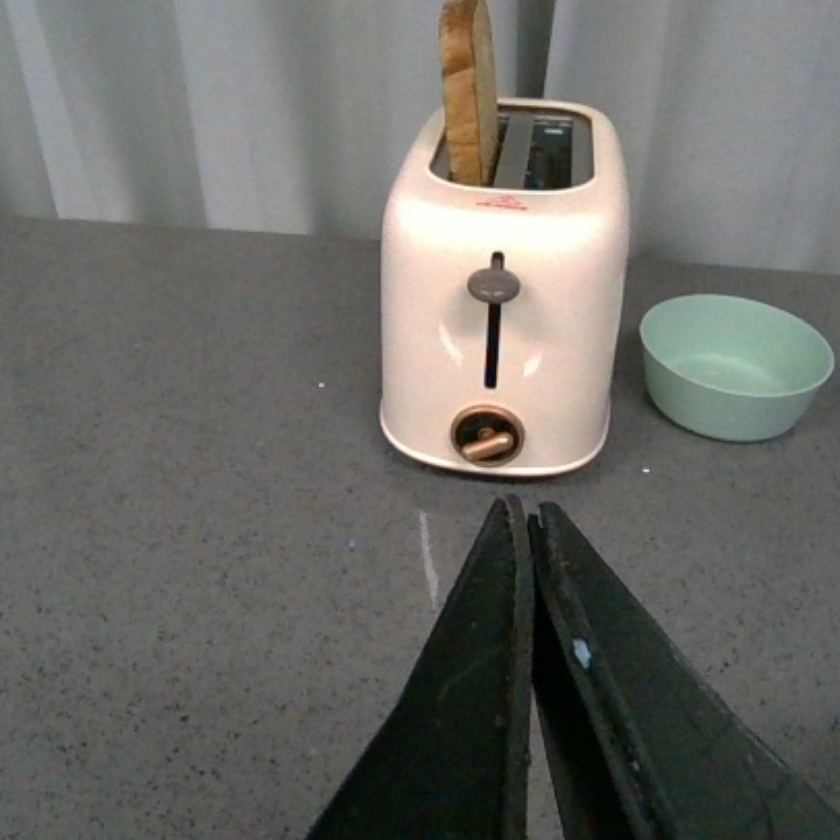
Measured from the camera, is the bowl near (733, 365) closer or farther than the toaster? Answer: farther
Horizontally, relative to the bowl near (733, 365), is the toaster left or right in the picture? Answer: left
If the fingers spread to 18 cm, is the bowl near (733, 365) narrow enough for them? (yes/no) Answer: yes
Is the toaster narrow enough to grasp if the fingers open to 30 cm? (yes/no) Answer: yes
